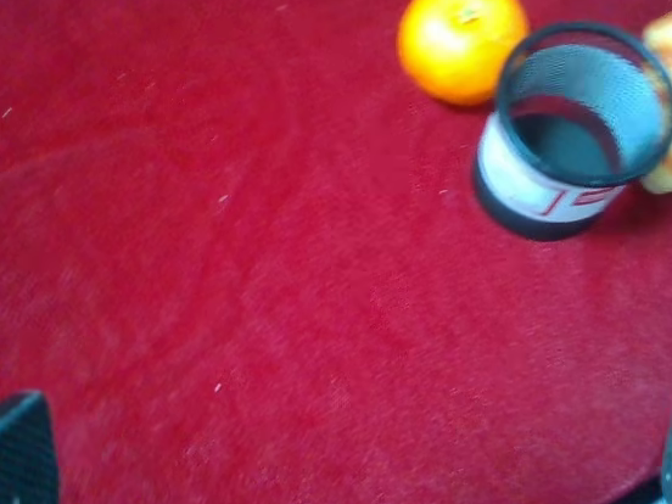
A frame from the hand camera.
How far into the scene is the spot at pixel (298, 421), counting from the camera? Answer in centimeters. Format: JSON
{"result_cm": 41}

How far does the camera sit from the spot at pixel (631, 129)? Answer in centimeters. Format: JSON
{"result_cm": 41}

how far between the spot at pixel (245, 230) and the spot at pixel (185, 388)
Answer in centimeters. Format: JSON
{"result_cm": 10}

